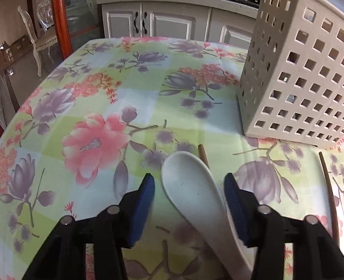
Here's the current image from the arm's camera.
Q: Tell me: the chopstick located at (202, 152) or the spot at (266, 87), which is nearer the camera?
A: The spot at (266, 87) is closer to the camera.
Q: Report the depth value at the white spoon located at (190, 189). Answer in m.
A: The depth is 0.127 m.
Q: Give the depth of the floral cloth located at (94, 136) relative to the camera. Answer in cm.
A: It's roughly 16.1 cm from the lens.
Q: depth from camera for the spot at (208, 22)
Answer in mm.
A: It's 564 mm away.
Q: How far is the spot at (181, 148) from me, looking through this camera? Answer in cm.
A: Estimated at 15.5 cm.
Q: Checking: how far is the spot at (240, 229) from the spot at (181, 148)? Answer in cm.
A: I'd say 9.5 cm.
